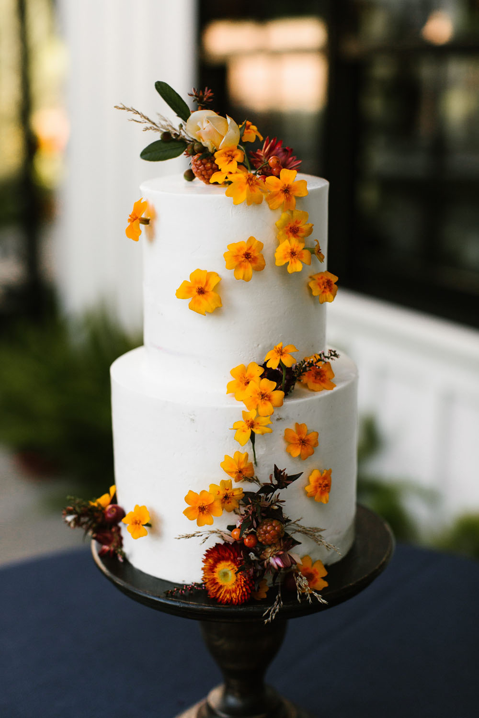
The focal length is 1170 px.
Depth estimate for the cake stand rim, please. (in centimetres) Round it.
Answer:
It's roughly 93 cm from the lens.
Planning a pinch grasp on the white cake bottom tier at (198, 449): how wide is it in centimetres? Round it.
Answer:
Probably around 20 cm.
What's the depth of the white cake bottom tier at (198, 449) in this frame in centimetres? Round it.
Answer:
It's roughly 96 cm from the lens.
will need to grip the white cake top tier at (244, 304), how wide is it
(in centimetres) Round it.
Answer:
15 cm
